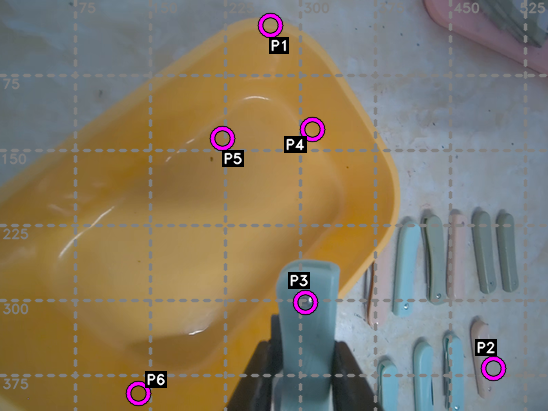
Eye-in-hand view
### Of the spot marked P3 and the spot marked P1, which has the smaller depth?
The spot marked P3

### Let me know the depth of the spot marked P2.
283 millimetres

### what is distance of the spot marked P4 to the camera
201 millimetres

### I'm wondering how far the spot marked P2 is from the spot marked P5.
440 millimetres

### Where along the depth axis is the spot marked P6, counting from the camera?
166 millimetres

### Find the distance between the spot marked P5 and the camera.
195 millimetres

